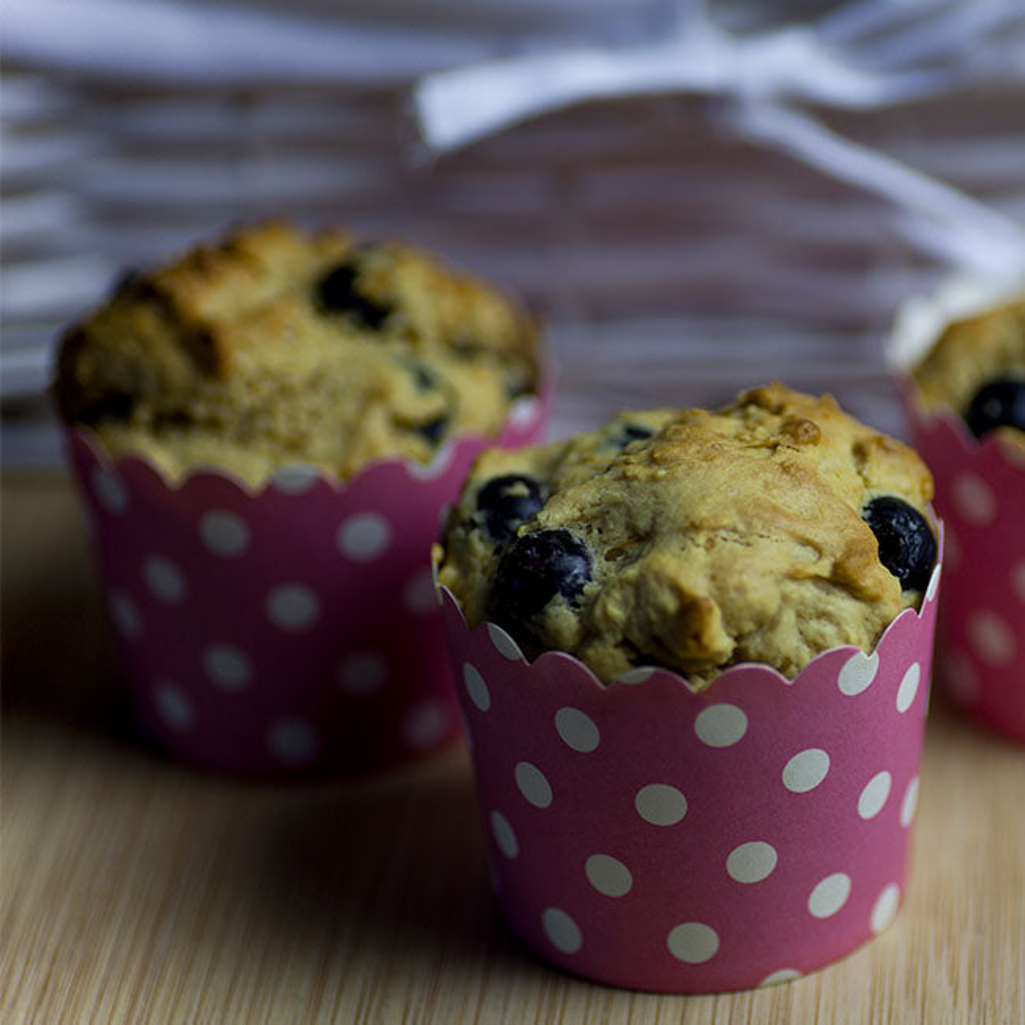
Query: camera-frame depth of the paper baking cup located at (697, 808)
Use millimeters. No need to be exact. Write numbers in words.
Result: two hundred seventy-six millimetres
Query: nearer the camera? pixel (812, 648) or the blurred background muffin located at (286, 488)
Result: pixel (812, 648)
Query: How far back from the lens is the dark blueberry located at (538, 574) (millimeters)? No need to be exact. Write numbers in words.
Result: two hundred seventy-seven millimetres
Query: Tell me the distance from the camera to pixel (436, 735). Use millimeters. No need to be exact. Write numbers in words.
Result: three hundred forty-eight millimetres
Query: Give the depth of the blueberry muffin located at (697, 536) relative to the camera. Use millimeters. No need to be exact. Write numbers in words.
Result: two hundred seventy-five millimetres
